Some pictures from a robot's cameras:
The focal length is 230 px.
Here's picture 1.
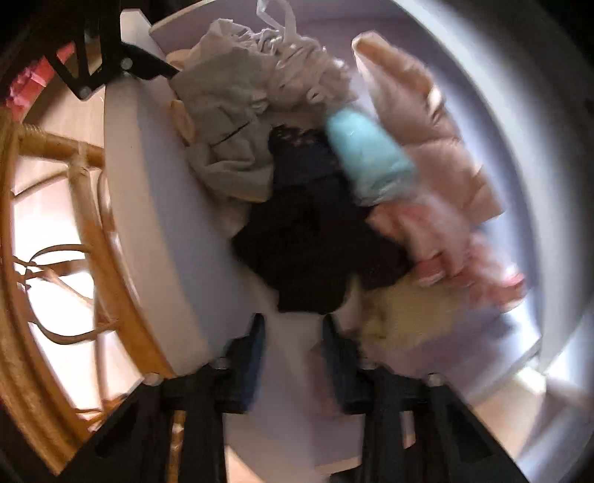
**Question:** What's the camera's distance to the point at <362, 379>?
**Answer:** approx. 0.065 m

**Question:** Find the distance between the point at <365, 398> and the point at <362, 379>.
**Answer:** approx. 0.007 m

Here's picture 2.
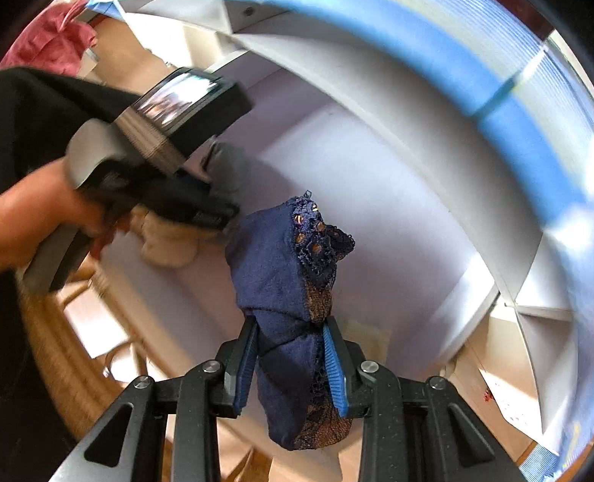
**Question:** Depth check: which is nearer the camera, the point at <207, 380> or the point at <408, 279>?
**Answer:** the point at <207, 380>

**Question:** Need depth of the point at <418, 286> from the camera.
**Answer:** approx. 0.283 m

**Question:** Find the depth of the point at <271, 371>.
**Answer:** approx. 0.101 m

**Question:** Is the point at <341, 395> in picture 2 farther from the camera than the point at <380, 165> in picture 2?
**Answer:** no

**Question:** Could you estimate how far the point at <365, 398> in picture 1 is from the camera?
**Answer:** approx. 0.059 m

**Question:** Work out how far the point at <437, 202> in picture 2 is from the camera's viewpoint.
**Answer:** approx. 0.299 m

